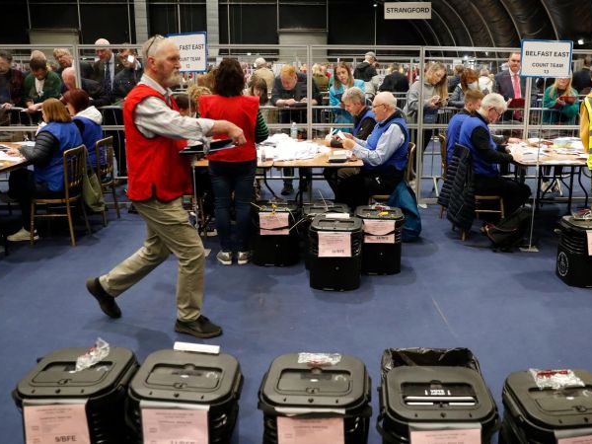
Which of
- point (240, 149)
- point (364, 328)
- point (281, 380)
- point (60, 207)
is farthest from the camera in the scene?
point (60, 207)

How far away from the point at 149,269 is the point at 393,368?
6.09 ft

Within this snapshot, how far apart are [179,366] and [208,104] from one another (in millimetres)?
2490

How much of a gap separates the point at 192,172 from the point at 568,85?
16.4ft

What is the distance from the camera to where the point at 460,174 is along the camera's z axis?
524 cm

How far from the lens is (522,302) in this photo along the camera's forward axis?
3.99 metres

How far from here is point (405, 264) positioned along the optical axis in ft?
15.7

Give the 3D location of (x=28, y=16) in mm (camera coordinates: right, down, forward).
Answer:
(-8609, -6637, 19799)

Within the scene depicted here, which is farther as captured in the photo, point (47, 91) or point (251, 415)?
point (47, 91)

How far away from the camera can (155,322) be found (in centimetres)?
377

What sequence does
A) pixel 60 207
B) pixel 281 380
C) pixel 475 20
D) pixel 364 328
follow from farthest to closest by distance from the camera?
pixel 475 20 → pixel 60 207 → pixel 364 328 → pixel 281 380

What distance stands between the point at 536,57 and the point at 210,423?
13.8ft

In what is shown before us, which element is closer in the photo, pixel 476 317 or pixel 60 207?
pixel 476 317

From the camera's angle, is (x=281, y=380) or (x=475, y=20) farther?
(x=475, y=20)

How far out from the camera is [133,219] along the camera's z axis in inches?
246

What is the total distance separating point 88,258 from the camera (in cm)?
508

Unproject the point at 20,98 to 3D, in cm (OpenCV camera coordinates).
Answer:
(-353, -159, 790)

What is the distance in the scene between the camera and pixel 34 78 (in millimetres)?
7704

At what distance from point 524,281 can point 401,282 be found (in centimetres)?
94

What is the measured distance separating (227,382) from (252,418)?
76cm

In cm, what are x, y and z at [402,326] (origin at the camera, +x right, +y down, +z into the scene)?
(66, 65, 364)

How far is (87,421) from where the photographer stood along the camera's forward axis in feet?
6.55

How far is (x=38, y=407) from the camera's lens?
1.99 m
